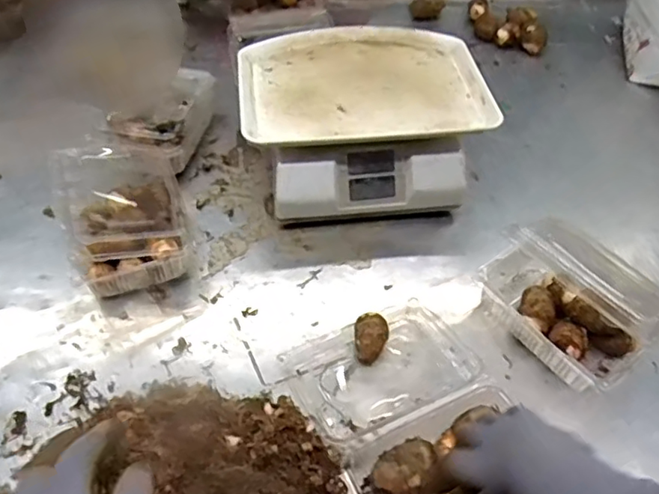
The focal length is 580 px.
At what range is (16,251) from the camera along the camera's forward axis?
674mm

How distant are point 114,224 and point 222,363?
0.584ft

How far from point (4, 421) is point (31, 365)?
5.9 cm

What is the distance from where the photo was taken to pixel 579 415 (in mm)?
573

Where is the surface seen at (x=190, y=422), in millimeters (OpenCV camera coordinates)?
(-124, 156, 519)

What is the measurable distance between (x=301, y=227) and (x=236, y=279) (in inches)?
4.19

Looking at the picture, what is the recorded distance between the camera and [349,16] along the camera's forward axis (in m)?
1.06

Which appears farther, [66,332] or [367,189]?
[367,189]

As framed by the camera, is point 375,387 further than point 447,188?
No

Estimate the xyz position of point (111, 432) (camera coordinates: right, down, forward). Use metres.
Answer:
(-0.134, 0.114, 0.360)

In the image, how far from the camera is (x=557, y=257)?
0.55 metres

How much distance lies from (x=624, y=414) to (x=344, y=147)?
1.323 feet

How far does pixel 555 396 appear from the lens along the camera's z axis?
1.918 ft

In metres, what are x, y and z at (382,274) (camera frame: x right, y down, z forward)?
(0.061, 0.032, 0.670)

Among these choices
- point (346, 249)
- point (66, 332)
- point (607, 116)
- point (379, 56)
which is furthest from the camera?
point (607, 116)

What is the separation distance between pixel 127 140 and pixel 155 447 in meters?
0.39

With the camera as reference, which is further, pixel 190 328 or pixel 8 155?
pixel 8 155

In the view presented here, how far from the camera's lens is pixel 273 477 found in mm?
491

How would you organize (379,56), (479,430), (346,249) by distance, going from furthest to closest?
(379,56) → (346,249) → (479,430)

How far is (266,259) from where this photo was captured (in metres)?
0.68

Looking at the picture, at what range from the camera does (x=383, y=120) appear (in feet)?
2.21

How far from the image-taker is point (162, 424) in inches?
20.25

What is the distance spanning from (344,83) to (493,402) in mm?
418
